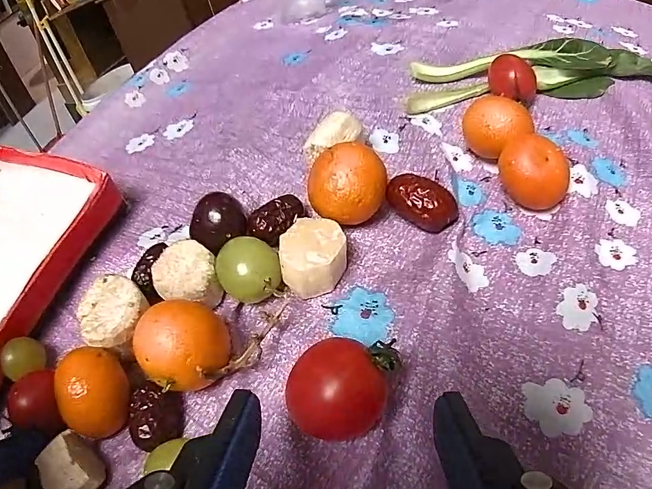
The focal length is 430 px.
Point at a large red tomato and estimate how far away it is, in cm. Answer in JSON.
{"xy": [335, 394], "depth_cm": 12.3}
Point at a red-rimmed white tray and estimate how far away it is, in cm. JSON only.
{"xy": [7, 231], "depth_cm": 23.2}
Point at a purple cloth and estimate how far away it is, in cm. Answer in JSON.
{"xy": [597, 338], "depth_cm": 14.0}
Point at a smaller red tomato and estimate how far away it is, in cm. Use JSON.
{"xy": [512, 78], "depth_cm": 21.1}
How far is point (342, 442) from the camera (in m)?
0.14
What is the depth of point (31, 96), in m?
2.60
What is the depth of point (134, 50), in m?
1.30
